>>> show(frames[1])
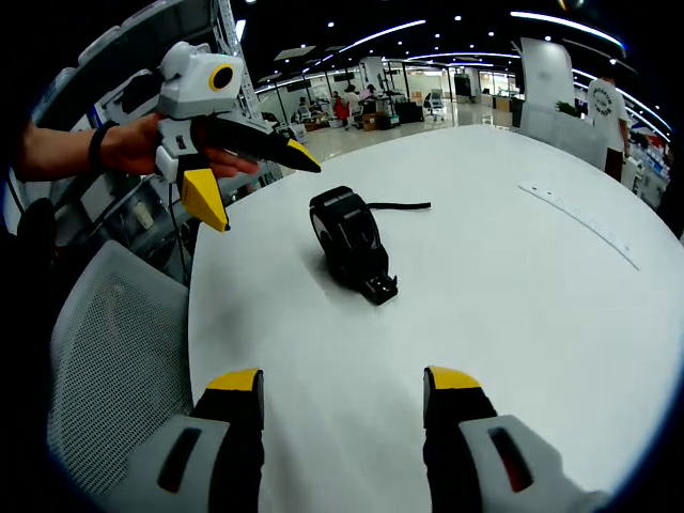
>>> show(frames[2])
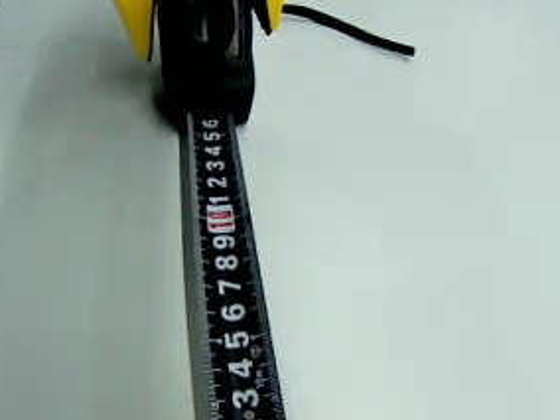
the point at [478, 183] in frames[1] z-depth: 1 foot.
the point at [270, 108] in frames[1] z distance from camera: 16 feet.
